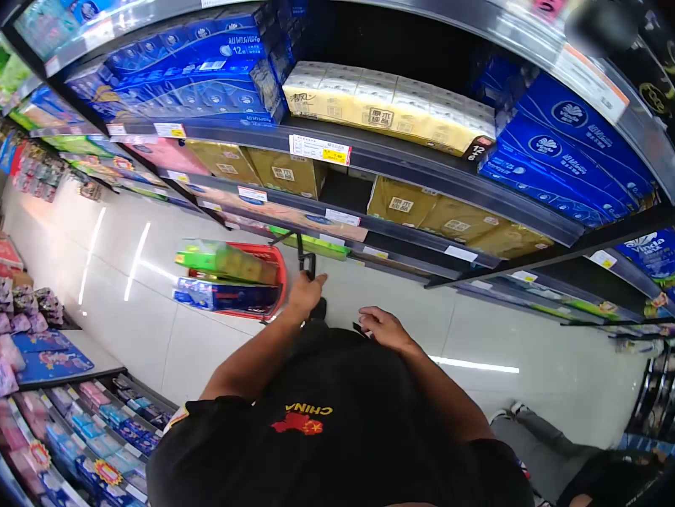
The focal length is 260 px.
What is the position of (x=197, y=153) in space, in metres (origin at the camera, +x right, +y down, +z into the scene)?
(-0.344, -0.245, 0.540)

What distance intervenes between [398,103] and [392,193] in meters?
0.238

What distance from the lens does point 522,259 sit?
1.903ft

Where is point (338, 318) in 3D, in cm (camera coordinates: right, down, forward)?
(0.7, 54.8, 216.7)

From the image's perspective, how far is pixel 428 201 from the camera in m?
0.526

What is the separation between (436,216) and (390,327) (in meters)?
0.272

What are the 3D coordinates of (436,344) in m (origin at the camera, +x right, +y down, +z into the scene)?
(0.719, 0.656, 1.720)

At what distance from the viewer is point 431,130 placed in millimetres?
329

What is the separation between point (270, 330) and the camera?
1.420 feet

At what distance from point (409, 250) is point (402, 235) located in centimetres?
29.3

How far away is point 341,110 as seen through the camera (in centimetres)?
34.6

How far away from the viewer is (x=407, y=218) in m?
0.612

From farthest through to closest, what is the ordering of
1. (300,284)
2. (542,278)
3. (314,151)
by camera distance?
(542,278)
(300,284)
(314,151)

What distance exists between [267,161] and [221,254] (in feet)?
1.351

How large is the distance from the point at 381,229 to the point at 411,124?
379 millimetres

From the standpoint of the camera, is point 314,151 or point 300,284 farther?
point 300,284

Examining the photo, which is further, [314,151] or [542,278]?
[542,278]

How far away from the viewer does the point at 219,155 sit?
1.748 feet

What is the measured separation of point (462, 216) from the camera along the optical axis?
52.3cm

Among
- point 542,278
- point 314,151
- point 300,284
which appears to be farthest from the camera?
point 542,278

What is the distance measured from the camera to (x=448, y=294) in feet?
4.397

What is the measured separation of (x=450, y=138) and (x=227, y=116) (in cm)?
35.4
